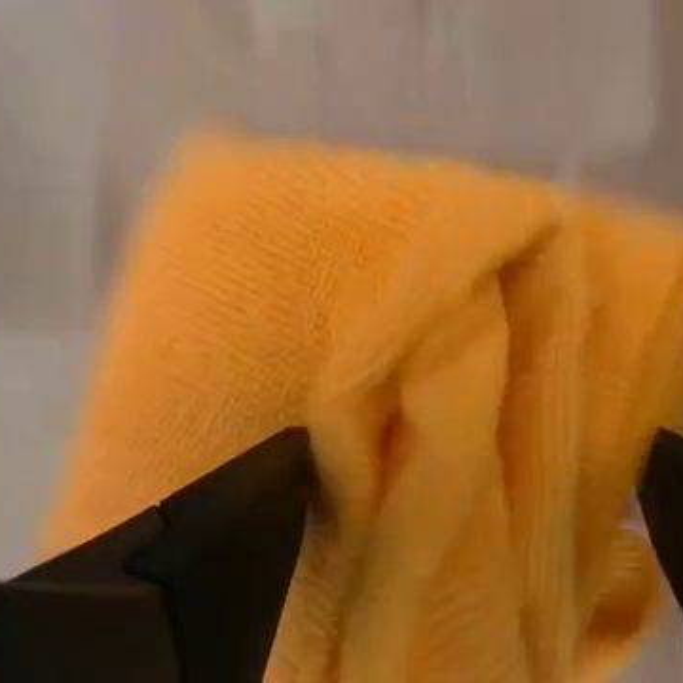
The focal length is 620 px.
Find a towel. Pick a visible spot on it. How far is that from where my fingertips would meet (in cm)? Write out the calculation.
Where the fingertips would meet: pixel (483, 452), depth ≈ 10.9 cm
Towel: pixel (435, 310), depth ≈ 9.6 cm
Ahead = object depth - fingertip depth = 9.6 - 10.9 = -1.3 cm
Right of the fingertips ≈ -0.9 cm
Down from the fingertips ≈ -2.4 cm
Total distance = √(ahead² + right² + down²) = √((-1.3)² + (-0.9)² + (-2.4)²) = 2.9 cm
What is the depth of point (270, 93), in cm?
14.1
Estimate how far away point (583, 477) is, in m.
0.098
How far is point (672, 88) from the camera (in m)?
0.115
